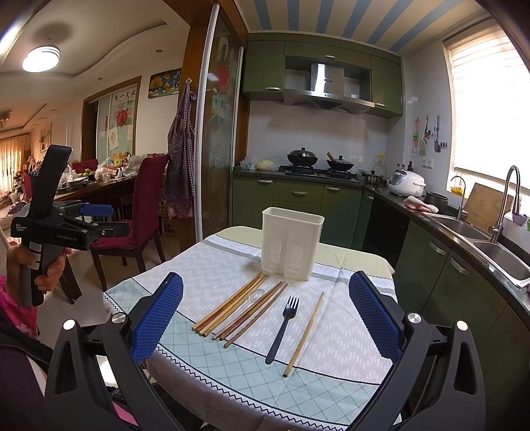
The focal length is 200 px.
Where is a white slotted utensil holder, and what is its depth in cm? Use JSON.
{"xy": [291, 243], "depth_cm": 47.4}
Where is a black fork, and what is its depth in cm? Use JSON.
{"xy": [284, 327], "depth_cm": 34.5}
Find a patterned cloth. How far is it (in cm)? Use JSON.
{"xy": [348, 348], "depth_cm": 28.8}
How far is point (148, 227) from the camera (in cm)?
127.8
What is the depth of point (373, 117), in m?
2.015
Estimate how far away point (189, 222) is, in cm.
154.1
